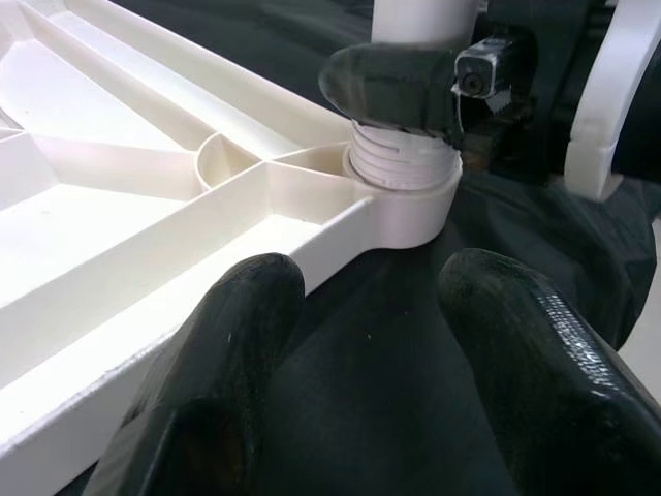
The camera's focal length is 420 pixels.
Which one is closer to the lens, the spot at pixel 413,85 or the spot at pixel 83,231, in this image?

Closer: the spot at pixel 413,85

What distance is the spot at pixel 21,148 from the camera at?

Maybe 18.2 centimetres.

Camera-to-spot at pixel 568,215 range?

About 21.1 centimetres from the camera.

